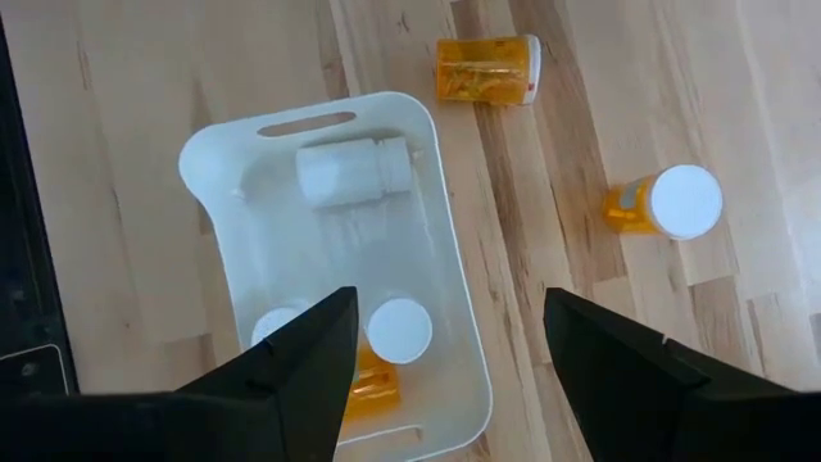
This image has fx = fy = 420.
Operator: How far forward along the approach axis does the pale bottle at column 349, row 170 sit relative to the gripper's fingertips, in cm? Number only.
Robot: 17
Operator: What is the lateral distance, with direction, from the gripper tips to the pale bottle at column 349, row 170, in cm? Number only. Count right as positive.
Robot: -6
